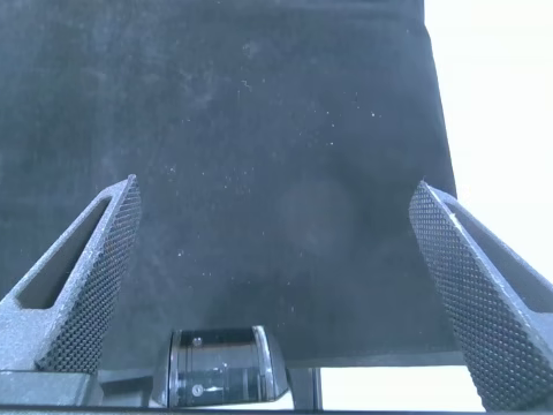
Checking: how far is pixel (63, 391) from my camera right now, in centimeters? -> Roughly 6.2 cm.
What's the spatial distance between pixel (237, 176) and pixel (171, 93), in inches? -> I'd say 4.3 in.
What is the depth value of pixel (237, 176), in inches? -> The camera is 14.1 in from pixel (237, 176).
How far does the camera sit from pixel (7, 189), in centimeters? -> Roughly 32.2 cm.
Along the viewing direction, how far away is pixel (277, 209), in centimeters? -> It's roughly 35.6 cm from the lens.
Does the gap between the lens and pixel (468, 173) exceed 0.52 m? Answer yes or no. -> no
